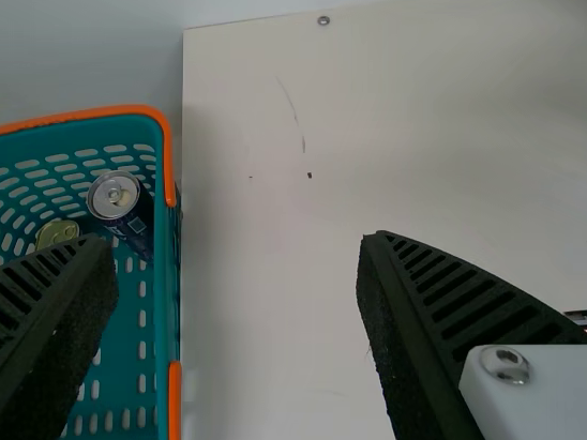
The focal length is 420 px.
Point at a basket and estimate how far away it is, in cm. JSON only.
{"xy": [3, 180], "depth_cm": 46.5}
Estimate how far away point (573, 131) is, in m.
0.398
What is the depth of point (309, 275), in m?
0.369
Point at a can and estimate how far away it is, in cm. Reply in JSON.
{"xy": [118, 201], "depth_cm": 40.6}
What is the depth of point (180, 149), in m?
0.501
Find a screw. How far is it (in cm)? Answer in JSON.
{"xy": [503, 363], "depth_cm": 6.3}
